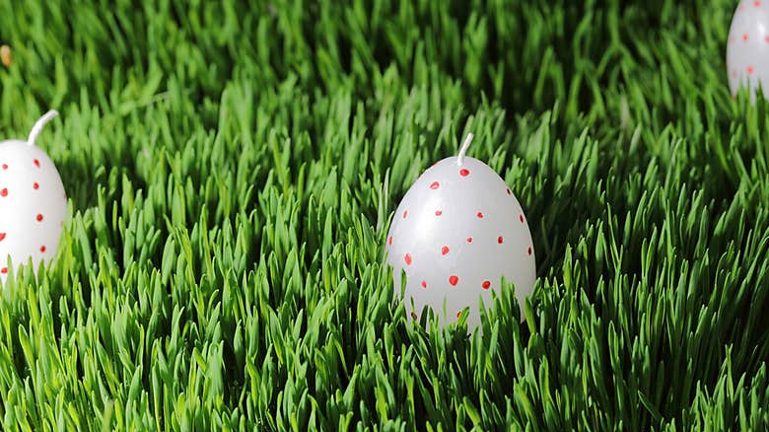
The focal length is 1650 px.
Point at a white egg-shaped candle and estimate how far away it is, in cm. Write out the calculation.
Position in the image: (459, 241)
Opposite edges: (452, 322), (469, 134)
Size in the image = √((469 − 452)² + (322 − 134)²) = 189 px
True size ≈ 5.7 cm
Depth = focal length × true size / size in the image = 1650 × 5.7 / 189 = 49.8 cm
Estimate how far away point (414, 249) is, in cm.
50.0
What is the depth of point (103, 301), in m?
0.507
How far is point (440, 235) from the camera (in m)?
0.496
